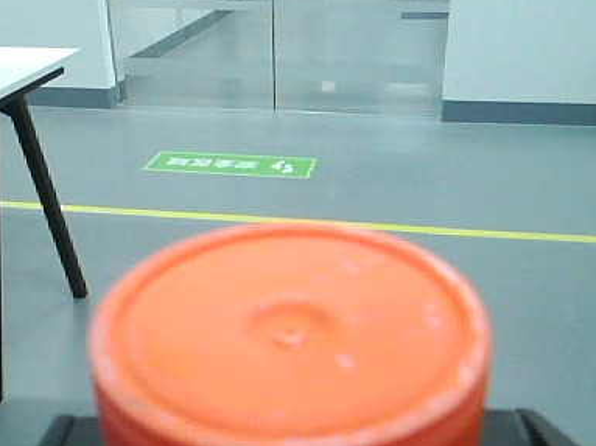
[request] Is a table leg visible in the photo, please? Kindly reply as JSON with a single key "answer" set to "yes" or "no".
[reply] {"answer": "yes"}
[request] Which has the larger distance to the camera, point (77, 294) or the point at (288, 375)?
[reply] Of point (77, 294) and the point at (288, 375), the more remote from the camera is point (77, 294).
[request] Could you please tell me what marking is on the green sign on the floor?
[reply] White characters and a white footprint-like symbol
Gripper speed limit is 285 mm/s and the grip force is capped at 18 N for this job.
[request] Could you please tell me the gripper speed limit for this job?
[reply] 285 mm/s
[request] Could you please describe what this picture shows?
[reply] A round orange object with a flat top fills the foreground, with a grey floor, part of a white table and glass panels in the background.
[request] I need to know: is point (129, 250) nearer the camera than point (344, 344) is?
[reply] no
